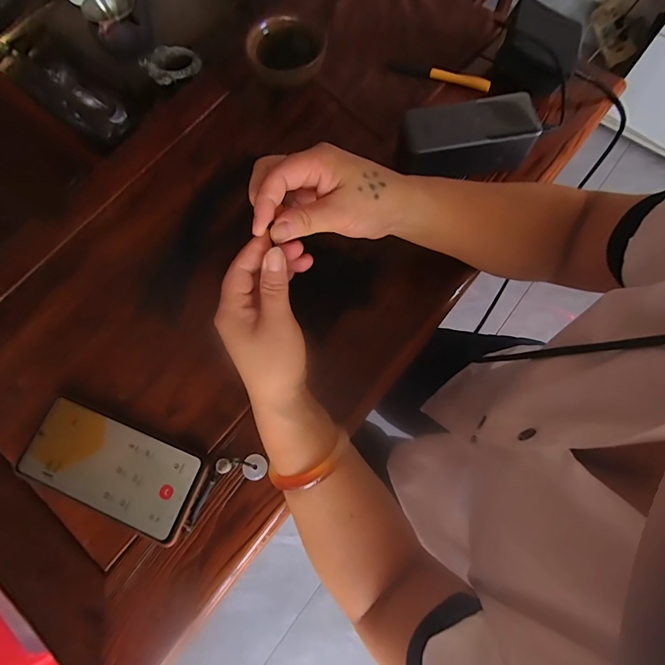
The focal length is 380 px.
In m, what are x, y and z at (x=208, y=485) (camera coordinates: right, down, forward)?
(-0.108, 0.133, 0.333)

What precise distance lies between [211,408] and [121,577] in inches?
6.01

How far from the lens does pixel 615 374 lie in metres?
0.226

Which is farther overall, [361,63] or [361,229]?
[361,63]

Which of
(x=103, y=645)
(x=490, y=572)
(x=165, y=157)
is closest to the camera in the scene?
(x=490, y=572)

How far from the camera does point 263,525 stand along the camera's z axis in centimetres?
33.0

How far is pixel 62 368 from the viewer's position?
1.197ft

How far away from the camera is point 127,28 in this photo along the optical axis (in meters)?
0.495

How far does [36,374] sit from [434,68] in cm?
53.0

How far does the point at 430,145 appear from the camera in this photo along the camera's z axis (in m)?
0.364

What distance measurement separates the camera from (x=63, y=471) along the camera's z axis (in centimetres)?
33.3

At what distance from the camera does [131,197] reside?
42.2 cm

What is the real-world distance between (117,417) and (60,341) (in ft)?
0.336

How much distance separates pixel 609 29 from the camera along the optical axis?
3.980 ft

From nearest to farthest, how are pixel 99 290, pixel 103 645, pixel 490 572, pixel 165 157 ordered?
pixel 490 572
pixel 103 645
pixel 99 290
pixel 165 157

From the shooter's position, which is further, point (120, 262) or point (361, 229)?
point (120, 262)

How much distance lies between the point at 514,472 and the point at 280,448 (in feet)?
0.529

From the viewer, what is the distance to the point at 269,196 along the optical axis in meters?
0.258

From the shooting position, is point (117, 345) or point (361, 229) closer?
point (361, 229)

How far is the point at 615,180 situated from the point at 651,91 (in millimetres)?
263

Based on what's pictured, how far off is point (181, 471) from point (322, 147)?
284 millimetres

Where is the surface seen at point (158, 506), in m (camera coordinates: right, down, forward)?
(-0.147, 0.148, 0.324)

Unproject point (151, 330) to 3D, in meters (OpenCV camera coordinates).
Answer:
(-0.184, -0.002, 0.389)
